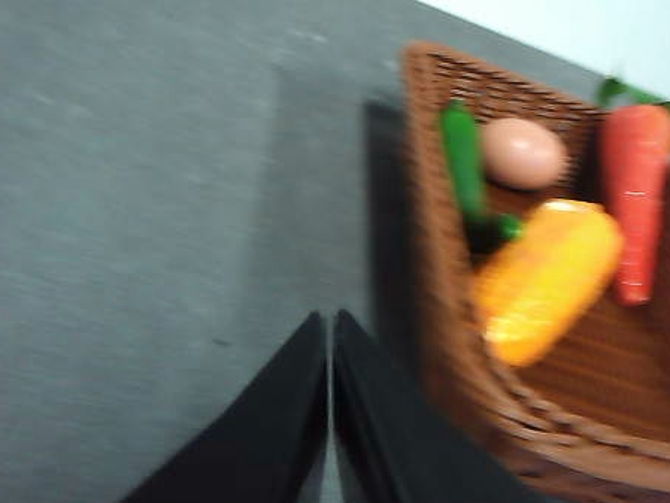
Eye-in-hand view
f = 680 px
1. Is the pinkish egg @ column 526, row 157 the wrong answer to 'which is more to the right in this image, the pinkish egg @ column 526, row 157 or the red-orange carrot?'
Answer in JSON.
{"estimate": "yes"}
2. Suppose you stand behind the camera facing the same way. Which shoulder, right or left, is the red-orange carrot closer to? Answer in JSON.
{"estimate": "right"}
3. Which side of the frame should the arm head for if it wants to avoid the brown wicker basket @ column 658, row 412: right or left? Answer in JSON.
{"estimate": "left"}
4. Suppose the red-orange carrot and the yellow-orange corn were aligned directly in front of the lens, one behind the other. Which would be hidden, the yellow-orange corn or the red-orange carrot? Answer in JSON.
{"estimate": "the red-orange carrot"}
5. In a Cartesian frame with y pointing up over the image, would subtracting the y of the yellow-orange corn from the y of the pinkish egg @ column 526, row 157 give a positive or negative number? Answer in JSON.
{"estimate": "positive"}
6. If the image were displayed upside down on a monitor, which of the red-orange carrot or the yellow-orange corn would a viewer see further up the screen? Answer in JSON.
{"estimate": "the yellow-orange corn"}
